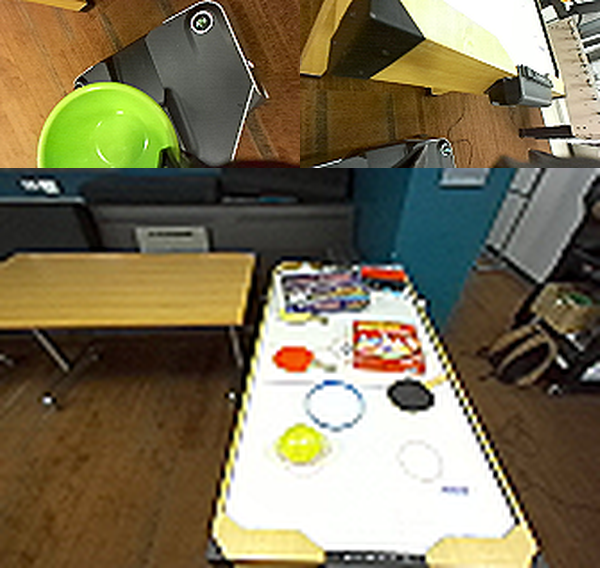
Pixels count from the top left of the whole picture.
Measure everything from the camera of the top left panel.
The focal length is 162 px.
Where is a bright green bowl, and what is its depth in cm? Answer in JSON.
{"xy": [104, 127], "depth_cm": 17.4}
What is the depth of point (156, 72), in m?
0.535
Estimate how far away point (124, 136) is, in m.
0.172
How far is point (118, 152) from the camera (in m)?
0.170
